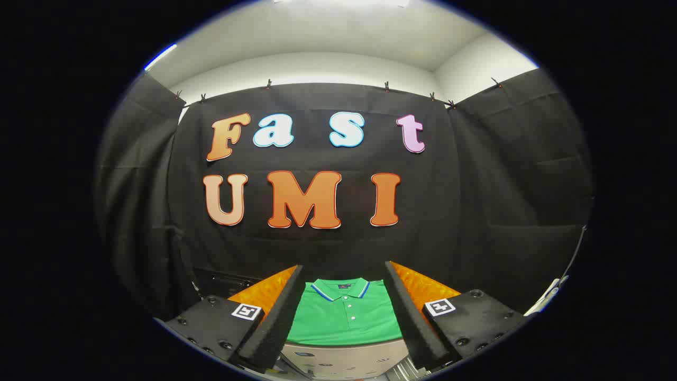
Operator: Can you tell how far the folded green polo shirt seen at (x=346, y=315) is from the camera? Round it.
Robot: around 12 in
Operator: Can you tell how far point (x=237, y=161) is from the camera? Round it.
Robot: around 31 in
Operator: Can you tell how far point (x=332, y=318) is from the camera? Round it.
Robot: around 12 in
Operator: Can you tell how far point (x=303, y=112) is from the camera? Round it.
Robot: around 34 in
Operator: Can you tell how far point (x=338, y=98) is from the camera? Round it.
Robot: around 35 in
